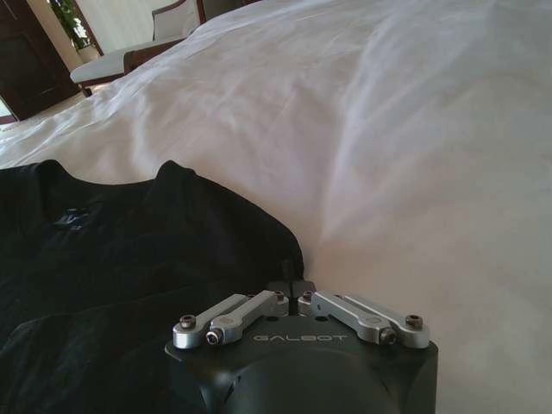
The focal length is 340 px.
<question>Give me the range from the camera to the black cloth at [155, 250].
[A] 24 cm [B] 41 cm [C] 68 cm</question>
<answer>[A]</answer>
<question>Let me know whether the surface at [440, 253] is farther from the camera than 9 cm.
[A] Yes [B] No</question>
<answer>[A]</answer>
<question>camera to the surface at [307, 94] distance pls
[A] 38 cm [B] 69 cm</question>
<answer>[A]</answer>
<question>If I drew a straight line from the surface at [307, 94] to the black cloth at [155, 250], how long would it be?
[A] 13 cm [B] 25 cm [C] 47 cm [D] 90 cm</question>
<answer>[B]</answer>
